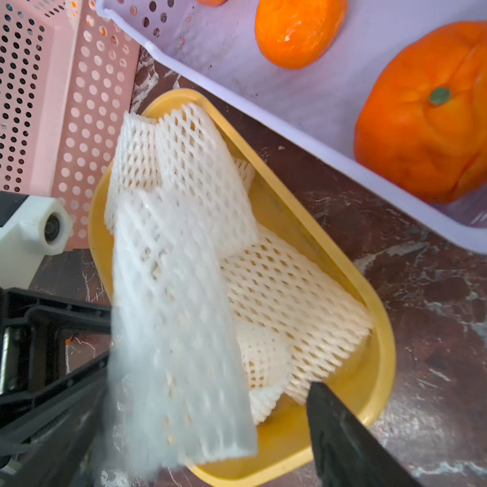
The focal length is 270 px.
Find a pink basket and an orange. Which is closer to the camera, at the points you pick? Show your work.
Pink basket: at (70, 98), depth ≈ 27.6 cm
Orange: at (297, 26), depth ≈ 18.4 cm
Compare the depths: 18.4 < 27.6
Closer to the camera: orange
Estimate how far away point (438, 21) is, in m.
0.173
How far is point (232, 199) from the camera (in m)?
0.175
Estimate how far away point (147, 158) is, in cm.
20.6
